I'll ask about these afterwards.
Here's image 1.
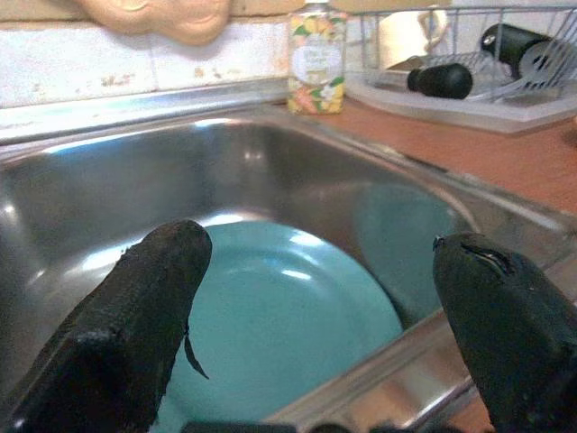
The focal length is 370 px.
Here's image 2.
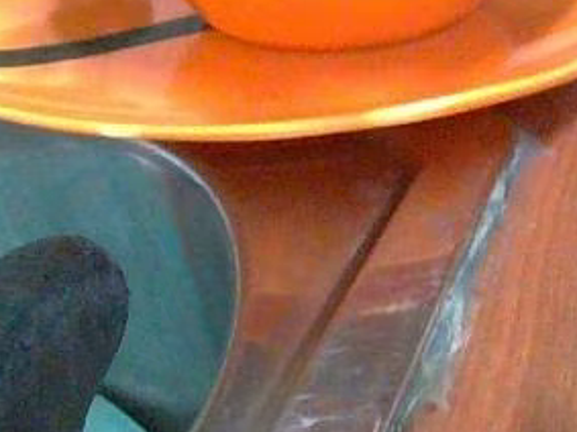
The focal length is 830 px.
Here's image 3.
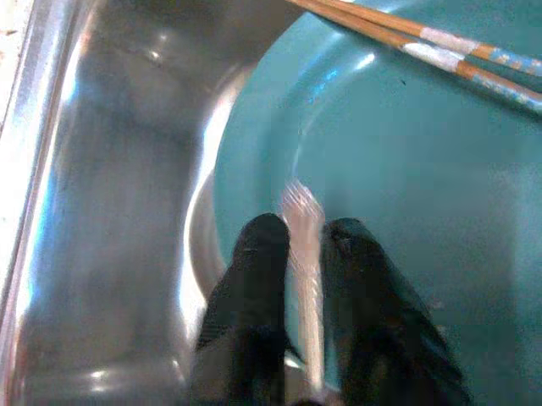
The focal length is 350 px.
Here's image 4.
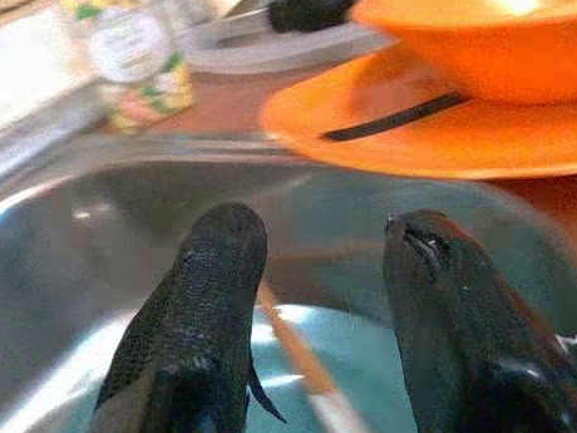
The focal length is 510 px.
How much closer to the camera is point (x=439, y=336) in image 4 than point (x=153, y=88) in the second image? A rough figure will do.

161 mm

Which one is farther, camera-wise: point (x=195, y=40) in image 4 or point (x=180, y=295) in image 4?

point (x=195, y=40) in image 4

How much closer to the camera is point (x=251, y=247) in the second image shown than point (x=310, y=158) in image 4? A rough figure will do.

52 mm

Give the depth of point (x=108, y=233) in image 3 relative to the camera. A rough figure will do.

about 293 mm

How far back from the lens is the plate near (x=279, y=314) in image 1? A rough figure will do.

about 324 mm

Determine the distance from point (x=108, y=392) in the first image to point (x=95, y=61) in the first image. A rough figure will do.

about 487 mm

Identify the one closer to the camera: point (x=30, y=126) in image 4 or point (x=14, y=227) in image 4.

point (x=14, y=227) in image 4

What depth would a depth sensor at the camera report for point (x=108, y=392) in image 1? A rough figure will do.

about 61 mm

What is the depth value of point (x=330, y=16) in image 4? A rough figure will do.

about 398 mm

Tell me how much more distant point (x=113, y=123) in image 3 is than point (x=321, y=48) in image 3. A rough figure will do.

about 86 mm

